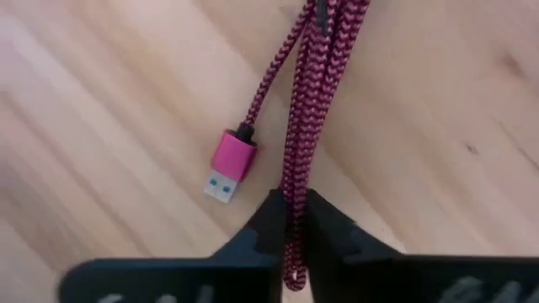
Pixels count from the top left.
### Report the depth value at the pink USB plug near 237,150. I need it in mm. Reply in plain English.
From the lens, the pink USB plug near 237,150 is about 95 mm away.

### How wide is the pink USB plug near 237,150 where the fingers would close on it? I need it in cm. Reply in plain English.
The real-world width of the pink USB plug near 237,150 is close to 1.3 cm.

